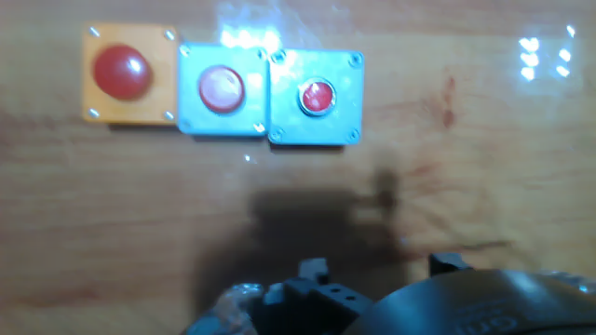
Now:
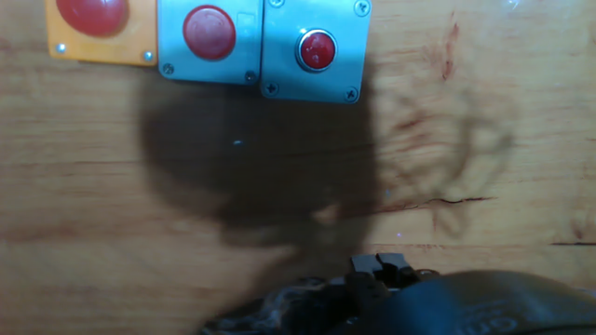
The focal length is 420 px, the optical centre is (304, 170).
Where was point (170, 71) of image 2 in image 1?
[188, 126]
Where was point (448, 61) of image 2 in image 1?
[448, 111]
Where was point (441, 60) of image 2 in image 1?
[441, 110]
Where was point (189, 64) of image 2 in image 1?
[205, 119]
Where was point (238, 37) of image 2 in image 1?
[247, 92]
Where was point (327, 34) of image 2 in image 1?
[325, 83]
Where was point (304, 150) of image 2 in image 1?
[317, 201]
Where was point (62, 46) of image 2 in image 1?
[94, 111]
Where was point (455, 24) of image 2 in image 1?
[451, 77]
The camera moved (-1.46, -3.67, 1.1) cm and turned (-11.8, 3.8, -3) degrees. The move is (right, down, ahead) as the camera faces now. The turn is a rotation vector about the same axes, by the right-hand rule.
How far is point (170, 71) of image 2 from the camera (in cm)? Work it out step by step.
Same point in image 1: (188, 126)
Lens distortion: small
Without the rotation = (188, 126) rotated by (11.8, -3.8, 3) degrees = (156, 26)
Shift in y = 26 - 71 = -45 px
Pixels from centre = 26 - 170 = -144 px
Depth = (focal length × move down - pixels from centre × move ahead) / shift = (420 × (-3.67) - (-144) × 1.1) / (-45) = (-1541.4 - (-158.4)) / (-45) = -1383 / (-45) = 30.7 cm
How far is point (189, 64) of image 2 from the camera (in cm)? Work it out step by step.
Same point in image 1: (205, 119)
Lens distortion: small
Without the rotation = (205, 119) rotated by (11.8, -3.8, 3) degrees = (175, 19)
Shift in y = 19 - 64 = -45 px
Pixels from centre = 19 - 170 = -151 px
Depth = (focal length × move down - pixels from centre × move ahead) / shift = (420 × (-3.67) - (-151) × 1.1) / (-45) = (-1541.4 - (-166.1)) / (-45) = -1375.3 / (-45) = 30.6 cm
